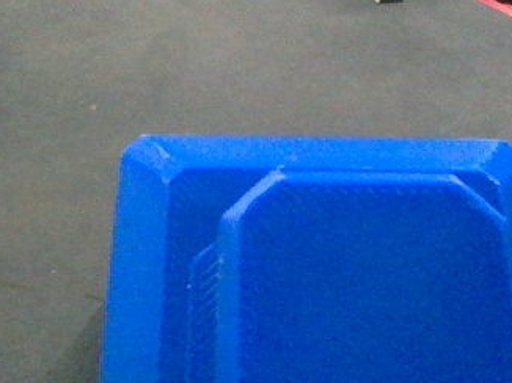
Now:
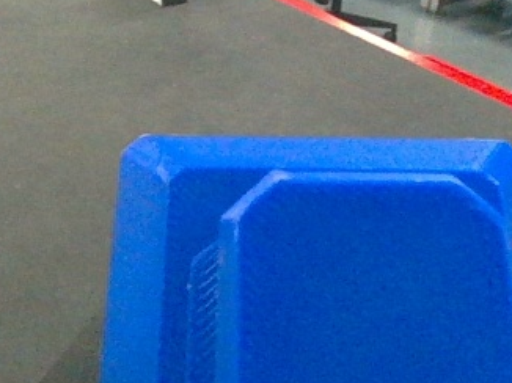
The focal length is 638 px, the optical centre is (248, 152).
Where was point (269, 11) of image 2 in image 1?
[484, 16]
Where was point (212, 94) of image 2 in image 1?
[438, 86]
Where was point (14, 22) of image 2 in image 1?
[247, 6]
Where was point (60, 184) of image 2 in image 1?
hidden
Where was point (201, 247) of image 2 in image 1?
on the gripper
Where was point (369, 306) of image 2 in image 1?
on the gripper
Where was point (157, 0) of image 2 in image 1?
out of view
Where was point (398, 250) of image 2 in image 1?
on the gripper
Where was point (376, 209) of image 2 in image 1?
on the gripper
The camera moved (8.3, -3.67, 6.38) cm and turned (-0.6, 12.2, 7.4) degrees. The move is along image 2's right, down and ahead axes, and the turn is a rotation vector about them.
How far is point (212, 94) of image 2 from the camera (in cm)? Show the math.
In image 1: (438, 86)
Lens distortion: small
With the camera's turn undone = (438, 86) rotated by (0.6, -12.2, -7.4) degrees = (287, 67)
Parallax in x = 287 − 212 = 75 px
Pixels from centre = 287 − 248 = 39 px
Depth = (focal length × move right − pixels from centre × move ahead) ÷ parallax = (638 × 8.3 − 39 × 6.38) ÷ 75 = (5295.4 − 248.82) ÷ 75 = 5046.58 ÷ 75 = 67.3 cm
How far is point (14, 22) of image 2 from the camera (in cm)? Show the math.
In image 1: (247, 6)
Lens distortion: small
With the camera's turn undone = (247, 6) rotated by (0.6, -12.2, -7.4) degrees = (89, 5)
Parallax in x = 89 − 14 = 75 px
Pixels from centre = 89 − 248 = -159 px
Depth = (focal length × move right − pixels from centre × move ahead) ÷ parallax = (638 × 8.3 − (-159) × 6.38) ÷ 75 = (5295.4 − (-1014.42)) ÷ 75 = 6309.82 ÷ 75 = 84.1 cm
